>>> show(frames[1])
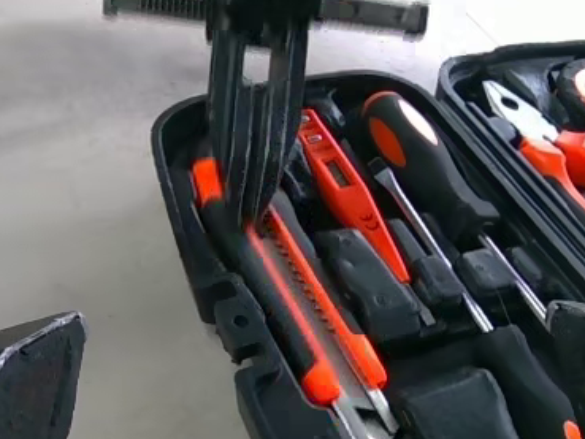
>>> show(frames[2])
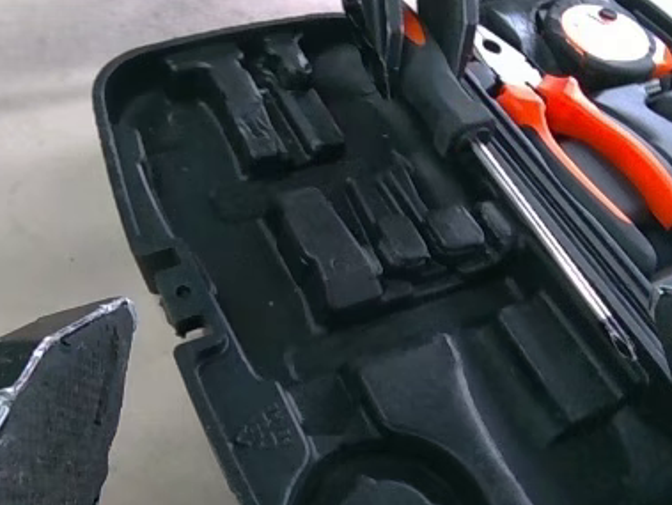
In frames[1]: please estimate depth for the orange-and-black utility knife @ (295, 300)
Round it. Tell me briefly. Depth: 22 centimeters.
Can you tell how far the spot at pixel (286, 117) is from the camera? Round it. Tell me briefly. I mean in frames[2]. Around 28 centimeters.
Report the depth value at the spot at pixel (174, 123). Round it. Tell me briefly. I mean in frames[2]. The camera is 27 centimeters from the spot at pixel (174, 123).
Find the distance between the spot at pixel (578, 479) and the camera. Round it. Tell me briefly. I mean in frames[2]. Its depth is about 21 centimeters.
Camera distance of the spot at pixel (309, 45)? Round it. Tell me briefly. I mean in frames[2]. Maybe 30 centimeters.
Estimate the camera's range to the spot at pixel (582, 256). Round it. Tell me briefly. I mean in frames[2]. The camera is 24 centimeters from the spot at pixel (582, 256).
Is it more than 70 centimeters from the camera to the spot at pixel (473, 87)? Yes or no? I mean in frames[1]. No.
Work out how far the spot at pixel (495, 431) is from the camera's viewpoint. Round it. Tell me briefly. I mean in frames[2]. It's roughly 21 centimeters from the lens.
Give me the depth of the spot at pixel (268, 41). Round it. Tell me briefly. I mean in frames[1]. 21 centimeters from the camera.
